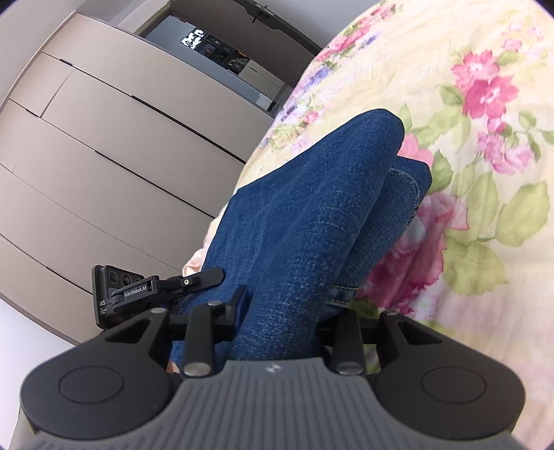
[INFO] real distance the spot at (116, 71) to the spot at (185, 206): 106 cm.
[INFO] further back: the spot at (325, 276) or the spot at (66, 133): The spot at (66, 133).
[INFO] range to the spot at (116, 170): 137 cm.
